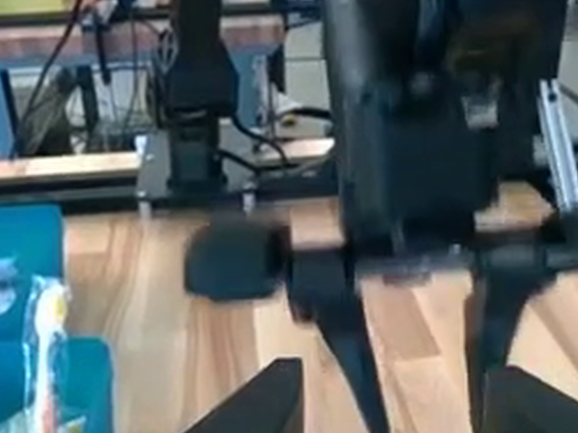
Pixel (x=148, y=342) is at a depth of 57.1 cm.
Of the two, pixel (x=535, y=210) and pixel (x=445, y=328), the farther is pixel (x=535, y=210).
Comparing pixel (x=148, y=415) and pixel (x=35, y=229), the smaller distance from the camera belongs to pixel (x=148, y=415).
The distance from the camera to pixel (x=512, y=284) comes out to 29.6 cm.
